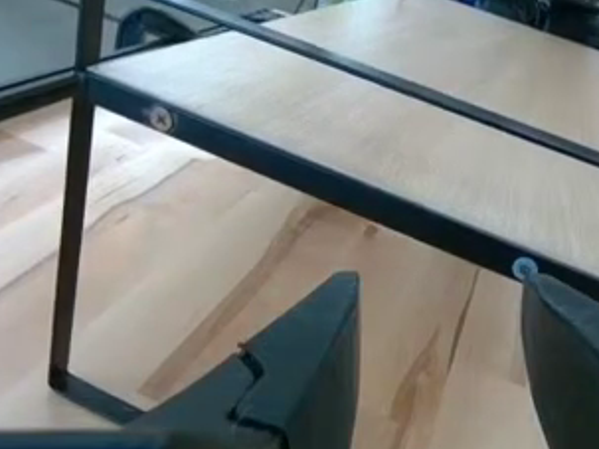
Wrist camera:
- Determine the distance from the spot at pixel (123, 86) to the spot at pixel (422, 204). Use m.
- About 0.114 meters.
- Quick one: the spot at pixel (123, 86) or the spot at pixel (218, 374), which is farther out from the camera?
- I think the spot at pixel (123, 86).
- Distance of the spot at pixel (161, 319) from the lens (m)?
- Somewhere near 0.328 meters.
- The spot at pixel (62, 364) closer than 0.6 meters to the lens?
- Yes.
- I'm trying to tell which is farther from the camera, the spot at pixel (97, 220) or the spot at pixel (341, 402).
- It's the spot at pixel (97, 220).
